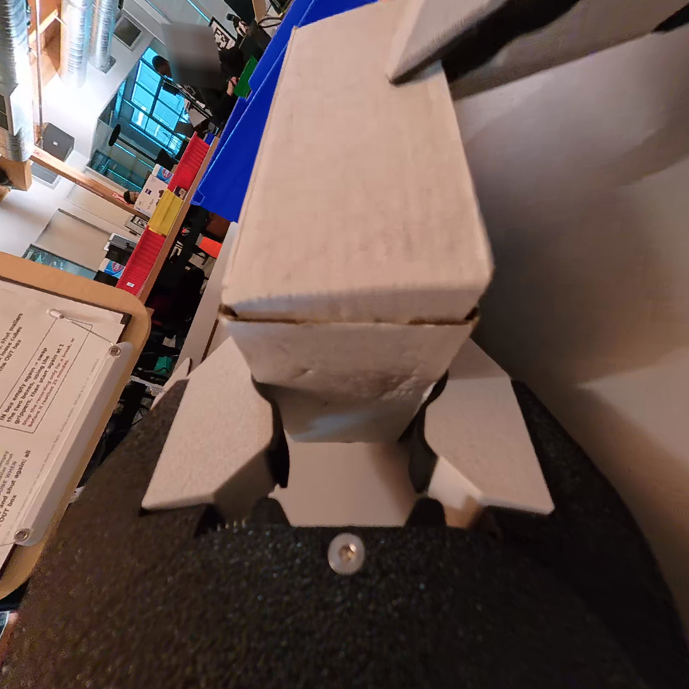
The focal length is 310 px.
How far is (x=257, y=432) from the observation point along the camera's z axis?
0.249ft

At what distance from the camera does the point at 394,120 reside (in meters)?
0.08

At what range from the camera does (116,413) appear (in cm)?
143.9

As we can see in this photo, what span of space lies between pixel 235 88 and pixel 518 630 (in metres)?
3.97

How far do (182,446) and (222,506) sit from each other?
0.060ft

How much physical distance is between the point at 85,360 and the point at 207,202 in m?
0.23

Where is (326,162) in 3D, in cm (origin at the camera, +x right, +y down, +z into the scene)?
(-0.4, -4.3, 7.3)

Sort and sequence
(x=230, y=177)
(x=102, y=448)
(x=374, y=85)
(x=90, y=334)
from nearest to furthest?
(x=374, y=85) → (x=230, y=177) → (x=90, y=334) → (x=102, y=448)

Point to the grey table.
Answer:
[603, 260]

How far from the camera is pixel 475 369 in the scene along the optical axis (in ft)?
0.31

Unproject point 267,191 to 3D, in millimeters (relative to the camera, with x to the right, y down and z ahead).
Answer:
(-17, -35, 71)

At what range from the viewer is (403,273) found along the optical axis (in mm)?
57

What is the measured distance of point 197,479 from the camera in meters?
0.07

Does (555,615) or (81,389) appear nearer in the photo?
(555,615)

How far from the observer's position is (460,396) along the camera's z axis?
3.37 inches

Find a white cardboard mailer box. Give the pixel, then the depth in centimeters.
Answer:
(360, 180), 6.9 centimeters

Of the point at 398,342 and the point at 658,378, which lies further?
the point at 658,378

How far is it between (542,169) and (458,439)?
0.471 ft

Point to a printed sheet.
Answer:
[41,412]

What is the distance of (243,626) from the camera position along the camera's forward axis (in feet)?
0.14
